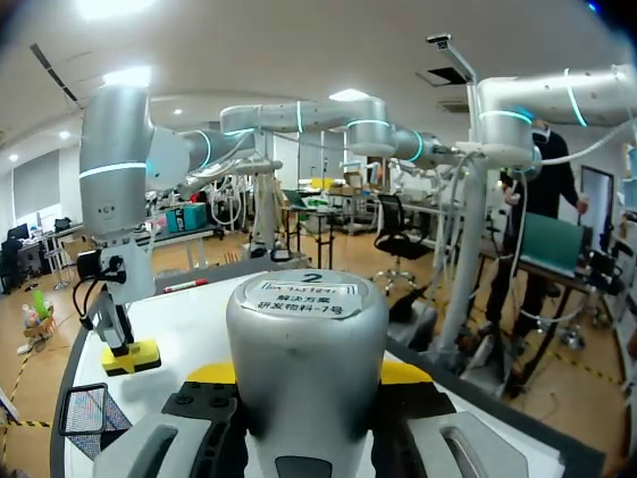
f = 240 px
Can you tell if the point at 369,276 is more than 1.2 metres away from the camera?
Yes
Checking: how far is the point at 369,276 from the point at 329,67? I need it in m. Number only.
2.81
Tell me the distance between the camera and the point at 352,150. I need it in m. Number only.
0.67
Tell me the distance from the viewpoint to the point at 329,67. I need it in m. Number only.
2.68
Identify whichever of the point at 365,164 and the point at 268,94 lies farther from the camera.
point at 365,164
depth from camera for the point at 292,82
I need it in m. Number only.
3.21
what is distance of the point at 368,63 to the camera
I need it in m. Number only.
2.46
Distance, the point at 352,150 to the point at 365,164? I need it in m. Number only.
5.04
